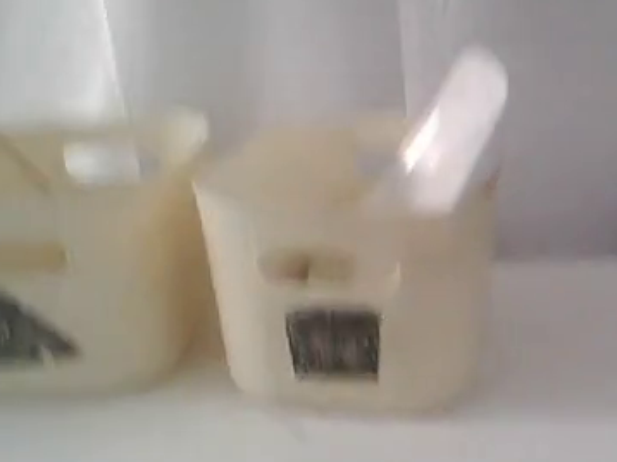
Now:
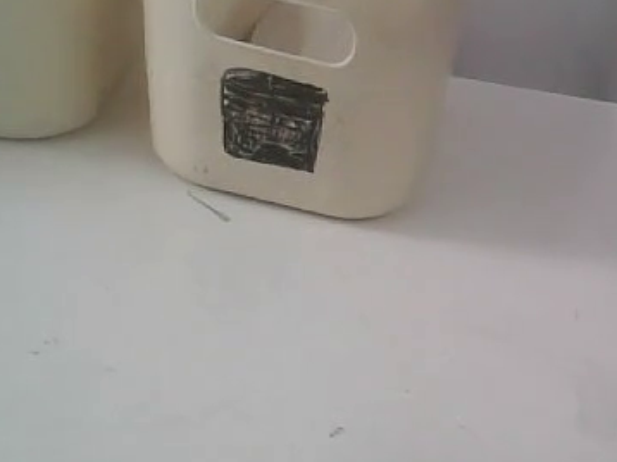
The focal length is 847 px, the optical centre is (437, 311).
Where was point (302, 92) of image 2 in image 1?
[358, 317]
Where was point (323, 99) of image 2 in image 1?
[377, 319]
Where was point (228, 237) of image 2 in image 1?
[306, 457]
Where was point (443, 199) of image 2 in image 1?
[503, 385]
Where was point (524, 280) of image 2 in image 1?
[593, 456]
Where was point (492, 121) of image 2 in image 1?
[539, 299]
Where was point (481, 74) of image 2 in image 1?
[524, 254]
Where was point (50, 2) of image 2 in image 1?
[132, 273]
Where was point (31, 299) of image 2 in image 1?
out of view
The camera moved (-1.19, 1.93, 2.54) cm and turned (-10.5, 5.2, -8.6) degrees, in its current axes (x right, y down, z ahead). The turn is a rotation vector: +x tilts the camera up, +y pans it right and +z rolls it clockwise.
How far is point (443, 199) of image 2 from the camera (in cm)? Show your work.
Match in image 1: (503, 385)
Lens distortion: small
Corrected for the turn = (503, 385) rotated by (10.5, -5.2, 8.6) degrees = (426, 233)
Parallax in y = 233 - 199 = 34 px
Pixels from centre = 233 - 311 = -78 px
Depth = (focal length * move down - pixels from centre * move ahead) / parallax = (847 * 1.93 - (-78) * 2.54) / 34 = (1634.71 - (-198.12)) / 34 = 1832.83 / 34 = 53.9 cm
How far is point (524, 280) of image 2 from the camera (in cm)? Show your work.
Match in image 1: (593, 456)
Lens distortion: small
Corrected for the turn = (593, 456) rotated by (10.5, -5.2, 8.6) degrees = (502, 314)
Parallax in y = 314 - 280 = 34 px
Pixels from centre = 314 - 311 = 3 px
Depth = (focal length * move down - pixels from centre * move ahead) / parallax = (847 * 1.93 - 3 * 2.54) / 34 = (1634.71 - 7.62) / 34 = 1627.09 / 34 = 47.9 cm
